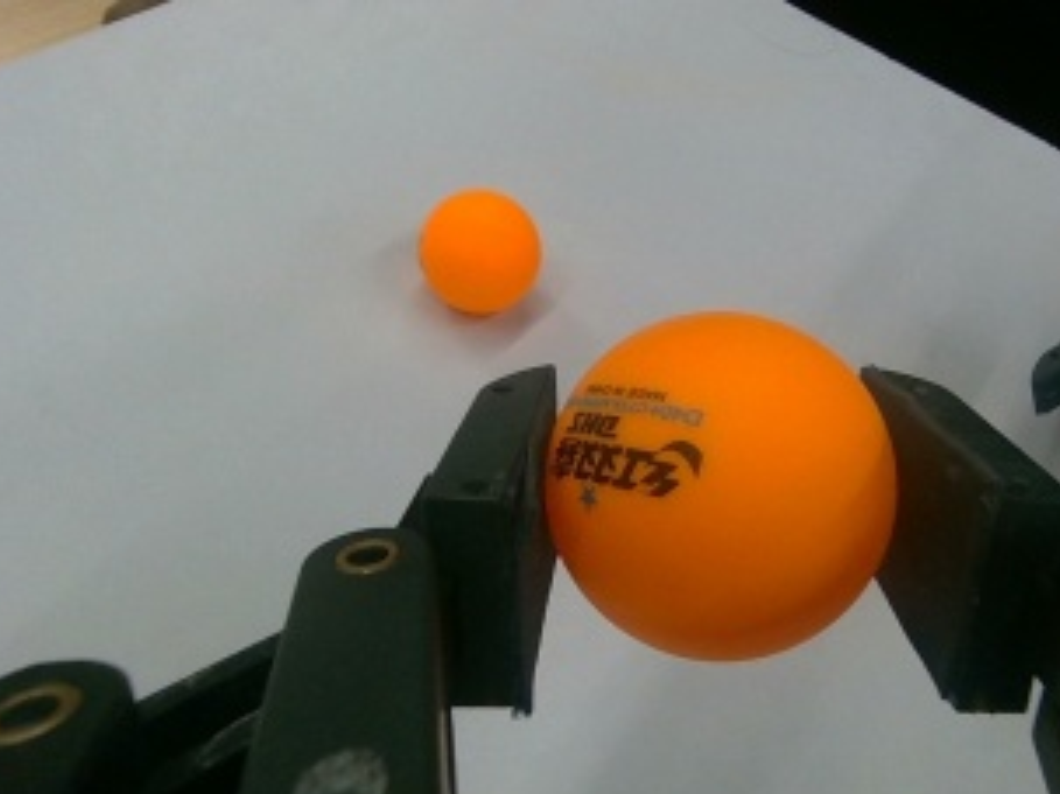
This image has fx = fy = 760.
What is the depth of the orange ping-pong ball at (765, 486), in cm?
8.8
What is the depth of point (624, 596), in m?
0.085
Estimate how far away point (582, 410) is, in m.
0.089
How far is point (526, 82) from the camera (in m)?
0.340
